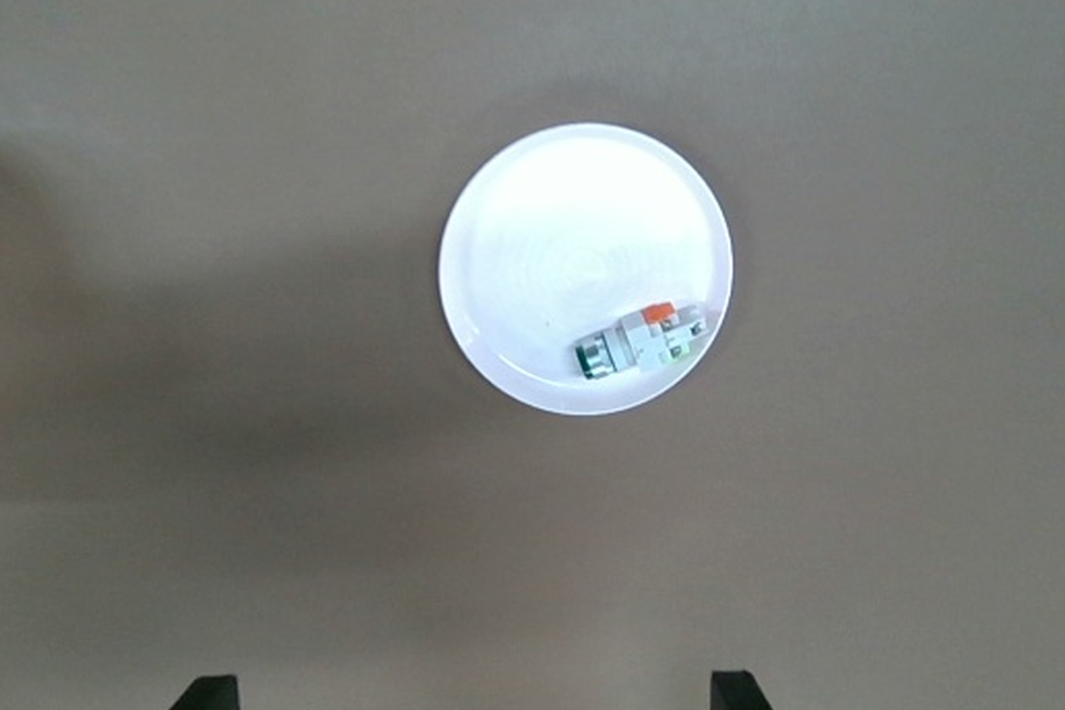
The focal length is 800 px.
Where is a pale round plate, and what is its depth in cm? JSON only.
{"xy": [587, 228], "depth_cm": 50.2}
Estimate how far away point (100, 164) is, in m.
0.502
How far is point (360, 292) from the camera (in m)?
0.525
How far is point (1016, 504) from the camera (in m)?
0.564
